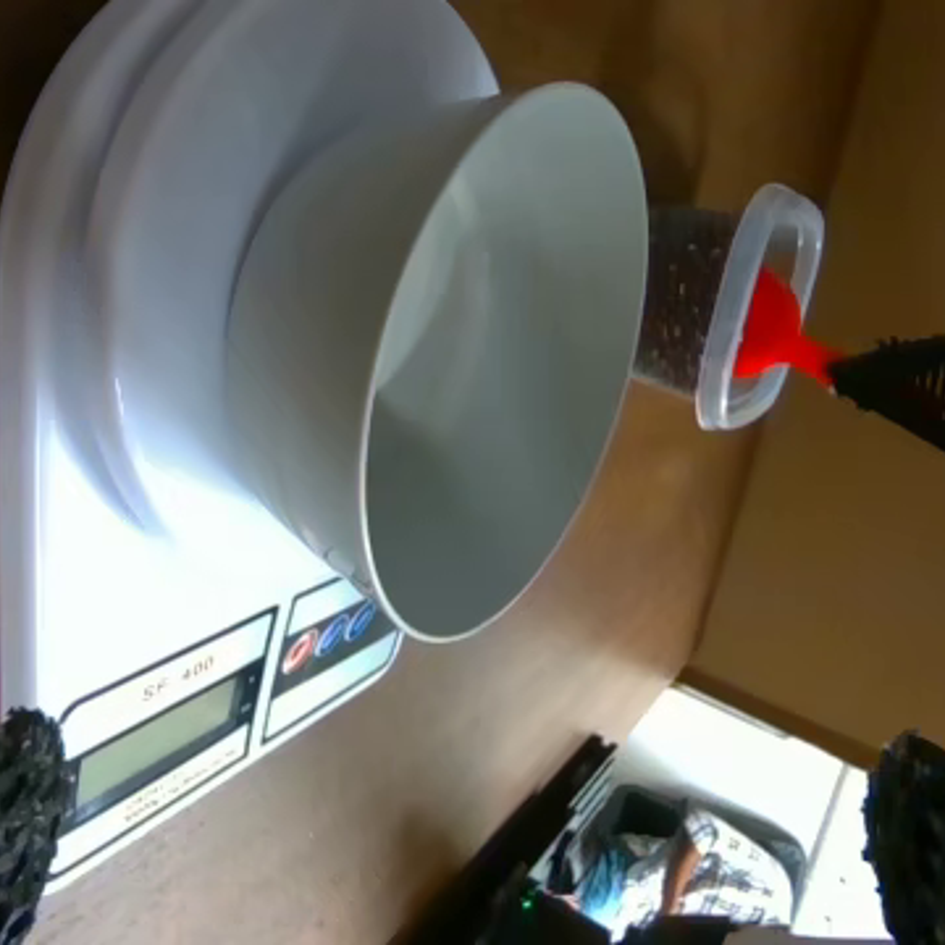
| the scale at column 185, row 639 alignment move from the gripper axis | Left: 7.3 centimetres and down: 5.7 centimetres |
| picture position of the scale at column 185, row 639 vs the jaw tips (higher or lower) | Higher |
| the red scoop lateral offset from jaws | Right: 15.1 centimetres |
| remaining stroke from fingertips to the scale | 10.0 centimetres |
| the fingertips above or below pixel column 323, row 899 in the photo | Above |
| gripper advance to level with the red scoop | 35.1 centimetres |
